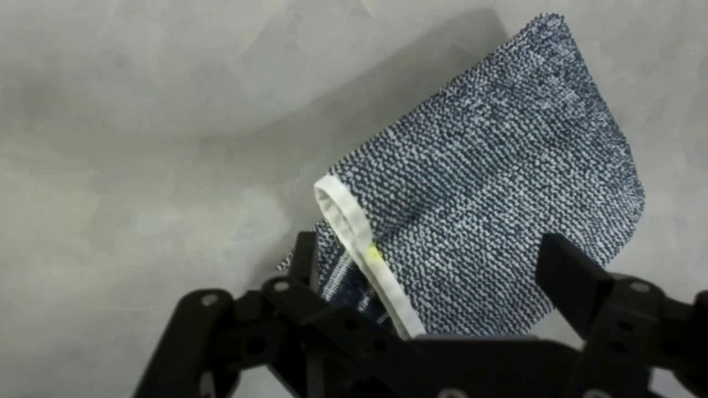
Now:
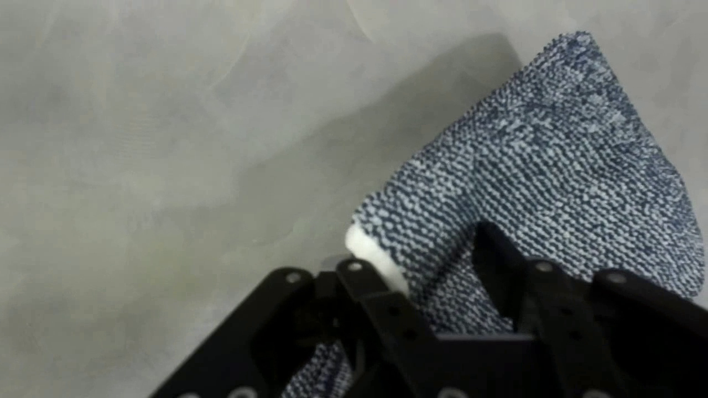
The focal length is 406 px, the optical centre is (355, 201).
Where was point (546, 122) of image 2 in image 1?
[503, 102]
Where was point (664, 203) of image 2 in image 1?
[603, 169]
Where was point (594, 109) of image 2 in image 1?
[549, 89]
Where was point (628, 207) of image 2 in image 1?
[572, 171]
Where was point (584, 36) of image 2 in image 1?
[555, 20]
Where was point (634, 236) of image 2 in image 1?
[573, 196]
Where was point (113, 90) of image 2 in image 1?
[162, 57]
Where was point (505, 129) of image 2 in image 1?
[468, 107]
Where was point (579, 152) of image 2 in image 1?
[533, 126]
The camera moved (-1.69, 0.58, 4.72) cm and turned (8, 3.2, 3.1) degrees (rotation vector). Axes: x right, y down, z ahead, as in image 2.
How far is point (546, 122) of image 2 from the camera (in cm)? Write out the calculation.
Same point in image 1: (503, 102)
Lens distortion: small
With the camera's turn undone = (503, 102) rotated by (-8, -3.2, -3.1) degrees = (471, 155)
Parallax in x = 471 - 546 = -75 px
Pixels from centre = 471 - 355 = 116 px
Depth = (focal length * move right - pixels from centre * move ahead) / parallax = (406 * (-1.69) - 116 * 4.72) / (-75) = (-686.14 - 547.52) / (-75) = -1233.66 / (-75) = 16.4 cm
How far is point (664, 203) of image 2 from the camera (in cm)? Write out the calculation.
Same point in image 1: (603, 169)
Lens distortion: small
With the camera's turn undone = (603, 169) rotated by (-8, -3.2, -3.1) degrees = (572, 214)
Parallax in x = 572 - 664 = -92 px
Pixels from centre = 572 - 355 = 217 px
Depth = (focal length * move right - pixels from centre * move ahead) / parallax = (406 * (-1.69) - 217 * 4.72) / (-92) = (-686.14 - 1024.24) / (-92) = -1710.38 / (-92) = 18.6 cm
